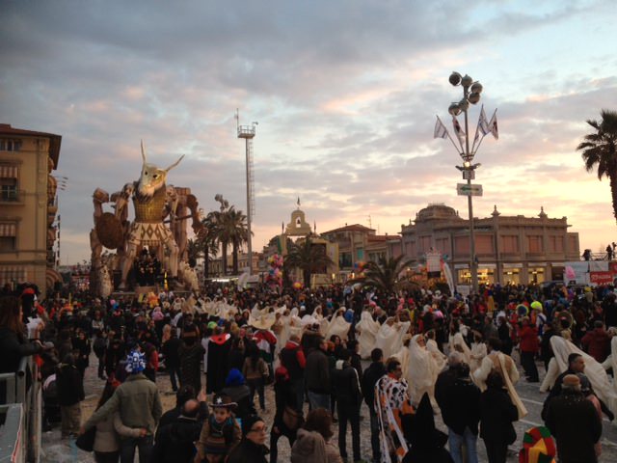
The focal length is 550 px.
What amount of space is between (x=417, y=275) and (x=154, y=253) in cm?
1943

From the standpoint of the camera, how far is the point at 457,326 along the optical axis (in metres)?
12.9

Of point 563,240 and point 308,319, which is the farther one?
point 563,240

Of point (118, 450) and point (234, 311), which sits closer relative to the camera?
point (118, 450)

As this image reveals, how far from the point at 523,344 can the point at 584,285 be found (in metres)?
14.5

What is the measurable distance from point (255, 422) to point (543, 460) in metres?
2.56

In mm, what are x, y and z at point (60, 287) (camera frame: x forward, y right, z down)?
(39500, -17713, 4024)

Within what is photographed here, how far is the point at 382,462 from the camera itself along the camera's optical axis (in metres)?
6.63

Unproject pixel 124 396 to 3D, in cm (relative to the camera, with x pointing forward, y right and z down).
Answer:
(571, -189, 171)

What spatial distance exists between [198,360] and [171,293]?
978 inches

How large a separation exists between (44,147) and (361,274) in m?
23.8

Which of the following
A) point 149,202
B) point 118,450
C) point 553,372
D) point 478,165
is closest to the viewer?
point 118,450

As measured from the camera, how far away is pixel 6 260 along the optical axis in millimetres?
36531

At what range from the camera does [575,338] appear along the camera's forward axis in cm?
1416

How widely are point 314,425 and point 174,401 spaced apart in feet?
24.2

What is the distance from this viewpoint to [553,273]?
195 feet

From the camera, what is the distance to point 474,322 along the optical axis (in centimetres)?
1446

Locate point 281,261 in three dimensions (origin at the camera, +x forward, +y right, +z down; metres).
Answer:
(45.22, -2.24, 2.48)

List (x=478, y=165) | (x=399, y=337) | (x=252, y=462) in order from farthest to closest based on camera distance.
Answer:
(x=478, y=165), (x=399, y=337), (x=252, y=462)

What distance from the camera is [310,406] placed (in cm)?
821

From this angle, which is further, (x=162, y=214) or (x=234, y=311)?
(x=162, y=214)

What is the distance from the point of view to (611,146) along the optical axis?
1187 inches

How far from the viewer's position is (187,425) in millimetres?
4832
